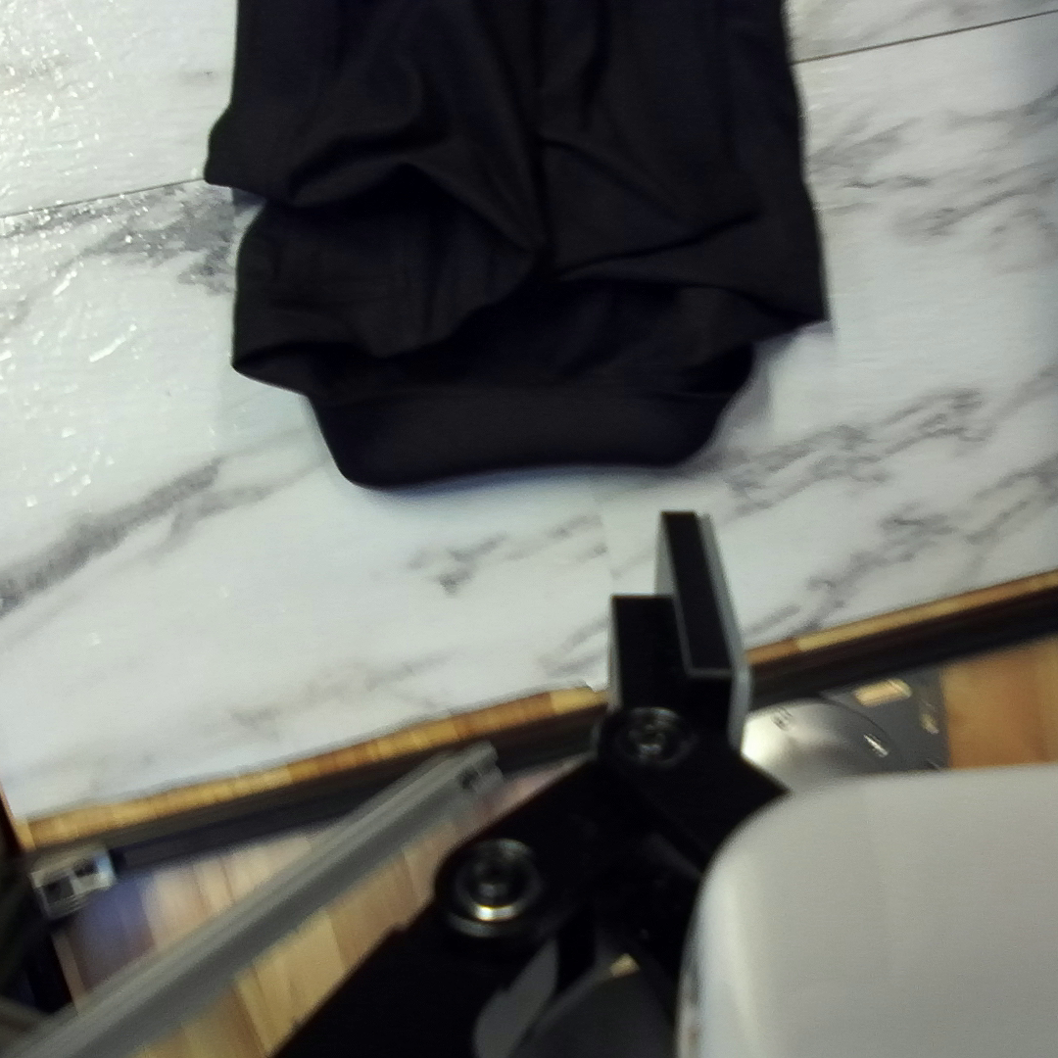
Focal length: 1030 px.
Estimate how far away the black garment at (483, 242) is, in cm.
46.2
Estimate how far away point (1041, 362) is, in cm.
53.3
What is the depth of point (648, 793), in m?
0.096
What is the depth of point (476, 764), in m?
0.500
